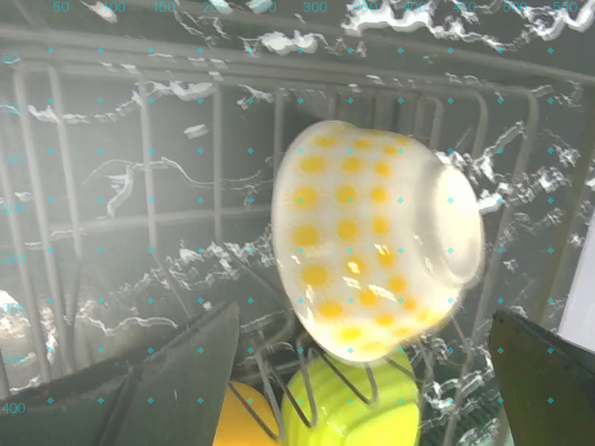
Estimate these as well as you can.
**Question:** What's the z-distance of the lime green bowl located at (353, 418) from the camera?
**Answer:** Relative to the camera, the lime green bowl located at (353, 418) sits at a depth of 26.5 centimetres.

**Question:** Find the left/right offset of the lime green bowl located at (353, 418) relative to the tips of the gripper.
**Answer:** For the fingers to line up with the lime green bowl located at (353, 418), the hand should shift 0.4 centimetres to the left.

